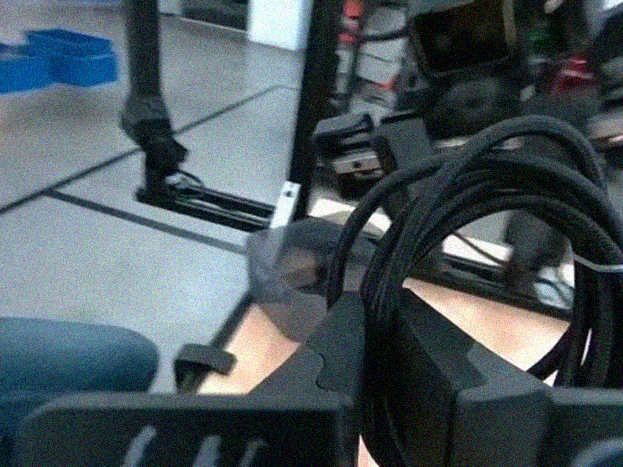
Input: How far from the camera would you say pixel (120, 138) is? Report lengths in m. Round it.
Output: 3.2 m
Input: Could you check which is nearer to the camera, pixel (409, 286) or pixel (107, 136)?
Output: pixel (409, 286)
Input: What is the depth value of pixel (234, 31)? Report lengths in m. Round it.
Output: 5.7 m
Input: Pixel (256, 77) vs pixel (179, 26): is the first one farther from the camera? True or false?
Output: false
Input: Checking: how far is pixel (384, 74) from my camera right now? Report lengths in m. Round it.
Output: 2.5 m
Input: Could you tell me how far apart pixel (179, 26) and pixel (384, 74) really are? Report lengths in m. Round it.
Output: 4.2 m
